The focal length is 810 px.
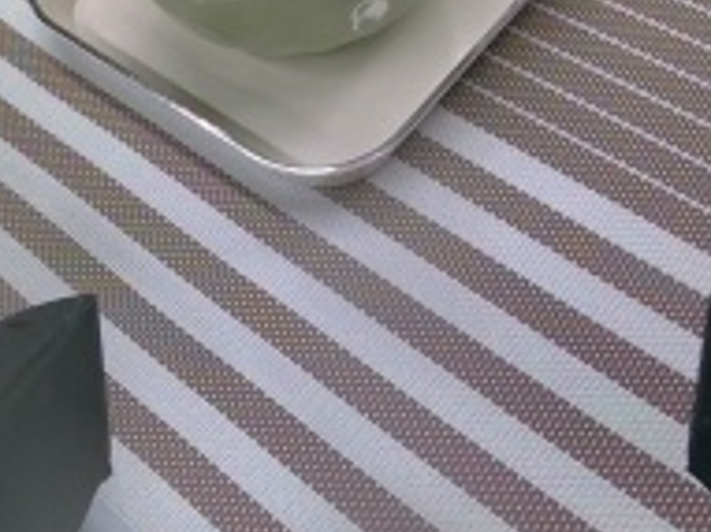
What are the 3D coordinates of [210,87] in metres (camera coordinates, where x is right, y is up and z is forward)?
(-0.047, 0.057, 0.260)

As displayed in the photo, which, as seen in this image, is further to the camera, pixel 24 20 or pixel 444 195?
pixel 24 20

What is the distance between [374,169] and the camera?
0.777 feet

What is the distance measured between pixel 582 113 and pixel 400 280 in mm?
77

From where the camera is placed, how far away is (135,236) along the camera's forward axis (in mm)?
241

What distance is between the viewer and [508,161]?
9.41 inches

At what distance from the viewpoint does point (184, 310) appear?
0.746 ft

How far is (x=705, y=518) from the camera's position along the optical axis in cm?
18.8

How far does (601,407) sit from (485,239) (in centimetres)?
5.5

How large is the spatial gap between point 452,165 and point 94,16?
13.9cm

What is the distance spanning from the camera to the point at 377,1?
22.6cm

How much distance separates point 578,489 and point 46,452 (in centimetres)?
14.5

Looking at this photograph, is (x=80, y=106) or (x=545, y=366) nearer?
(x=545, y=366)

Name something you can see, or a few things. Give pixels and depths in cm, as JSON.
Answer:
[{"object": "white square plate", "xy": [381, 94], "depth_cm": 25.1}]

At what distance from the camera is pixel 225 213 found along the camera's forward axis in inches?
9.48

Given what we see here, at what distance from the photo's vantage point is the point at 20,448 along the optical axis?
0.076m

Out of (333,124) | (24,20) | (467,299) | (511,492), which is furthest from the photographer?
(24,20)

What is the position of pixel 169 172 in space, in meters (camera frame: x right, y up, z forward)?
(-0.058, 0.029, 0.250)
